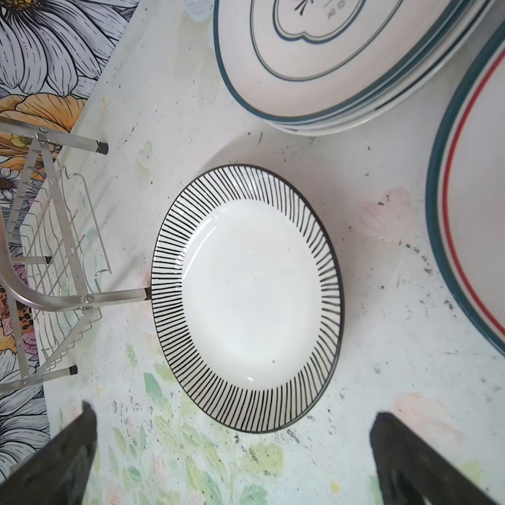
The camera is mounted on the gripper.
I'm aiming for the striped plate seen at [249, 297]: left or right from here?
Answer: right
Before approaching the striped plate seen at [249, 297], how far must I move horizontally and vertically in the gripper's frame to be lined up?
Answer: 1.6 centimetres right, 5.3 centimetres down
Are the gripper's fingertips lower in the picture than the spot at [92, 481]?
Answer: no
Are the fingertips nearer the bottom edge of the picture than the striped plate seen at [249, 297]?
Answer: yes
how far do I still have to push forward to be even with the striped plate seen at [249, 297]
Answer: 16.0 centimetres
